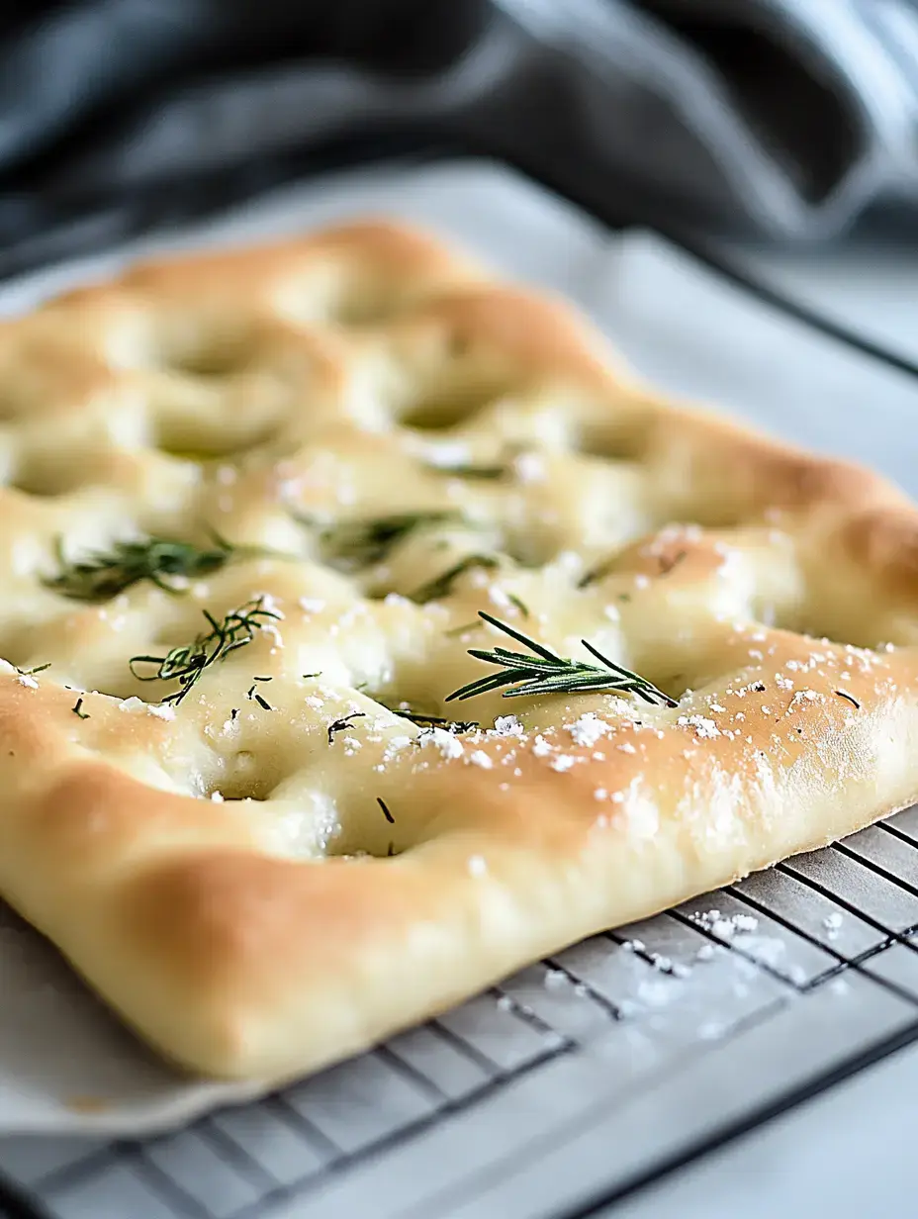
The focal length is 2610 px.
Prompt: Along its longest axis, how long is the rosemary sprig at (554,673)?
(A) 0.8 inches
(B) 2.8 inches
(C) 0.5 inches
(D) 1.5 inches
Response: (D)

